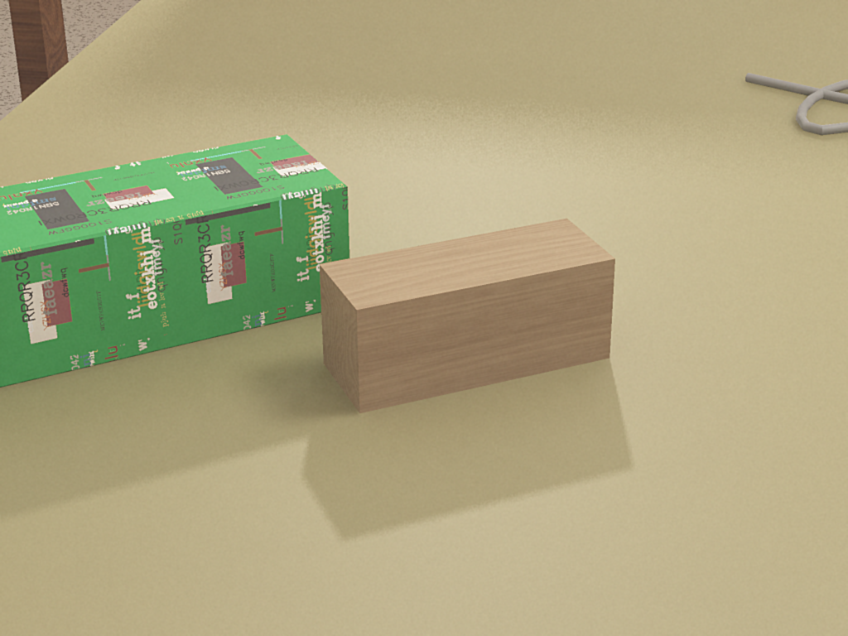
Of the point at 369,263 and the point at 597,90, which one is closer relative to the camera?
the point at 369,263

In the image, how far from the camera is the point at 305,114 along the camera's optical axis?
25.56 inches

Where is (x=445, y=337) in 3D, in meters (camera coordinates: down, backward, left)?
(0.005, -0.445, -0.006)

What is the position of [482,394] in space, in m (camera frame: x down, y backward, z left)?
(0.022, -0.454, -0.017)

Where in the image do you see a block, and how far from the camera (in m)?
[465,313], 0.444 m

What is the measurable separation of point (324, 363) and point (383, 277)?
3.8cm

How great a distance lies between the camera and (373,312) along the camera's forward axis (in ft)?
1.418

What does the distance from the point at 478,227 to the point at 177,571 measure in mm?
209

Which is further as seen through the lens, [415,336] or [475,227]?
[475,227]

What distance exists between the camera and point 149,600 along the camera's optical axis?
1.222ft

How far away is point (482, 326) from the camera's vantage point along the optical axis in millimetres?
448

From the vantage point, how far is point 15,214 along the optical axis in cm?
46.4

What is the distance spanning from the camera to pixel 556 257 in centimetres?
45.7

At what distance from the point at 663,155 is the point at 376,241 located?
0.430ft

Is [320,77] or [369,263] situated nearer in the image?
[369,263]

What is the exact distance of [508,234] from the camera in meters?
0.471

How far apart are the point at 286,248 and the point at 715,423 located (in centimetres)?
13.8

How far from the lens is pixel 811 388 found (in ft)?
1.494
